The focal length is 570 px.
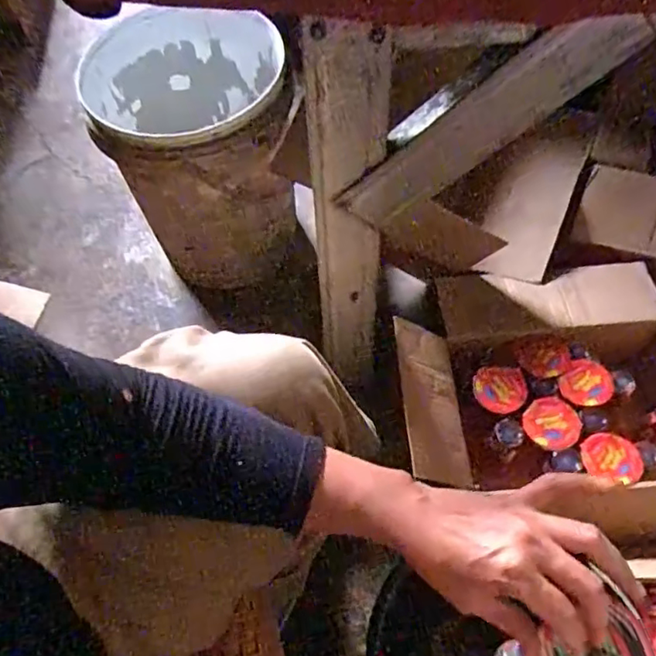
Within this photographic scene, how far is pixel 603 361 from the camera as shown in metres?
0.835

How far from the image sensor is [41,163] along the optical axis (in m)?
1.230

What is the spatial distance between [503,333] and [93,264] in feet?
2.509

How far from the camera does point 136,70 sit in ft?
3.089

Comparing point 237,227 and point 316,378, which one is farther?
point 237,227

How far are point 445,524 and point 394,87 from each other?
0.370 m

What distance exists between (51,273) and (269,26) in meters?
0.600

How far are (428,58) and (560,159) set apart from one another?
0.526m

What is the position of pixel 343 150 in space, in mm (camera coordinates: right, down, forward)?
(14, -167, 561)

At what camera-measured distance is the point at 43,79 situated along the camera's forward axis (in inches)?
52.18

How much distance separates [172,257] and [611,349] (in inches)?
28.19

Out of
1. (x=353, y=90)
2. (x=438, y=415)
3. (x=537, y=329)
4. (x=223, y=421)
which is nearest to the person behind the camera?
(x=223, y=421)

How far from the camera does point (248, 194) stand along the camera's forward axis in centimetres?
89.4

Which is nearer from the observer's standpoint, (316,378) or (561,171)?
(316,378)

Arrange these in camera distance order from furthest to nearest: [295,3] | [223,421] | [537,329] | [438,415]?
[537,329], [438,415], [295,3], [223,421]

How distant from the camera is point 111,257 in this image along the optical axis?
3.657ft

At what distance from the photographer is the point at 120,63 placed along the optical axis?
941 millimetres

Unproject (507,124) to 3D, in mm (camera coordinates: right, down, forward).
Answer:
(163, -184, 545)

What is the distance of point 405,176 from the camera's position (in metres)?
0.584

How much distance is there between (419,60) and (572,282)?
1.734ft

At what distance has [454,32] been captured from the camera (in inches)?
18.92

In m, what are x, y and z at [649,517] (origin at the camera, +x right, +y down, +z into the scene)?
(0.427, 0.254, 0.753)
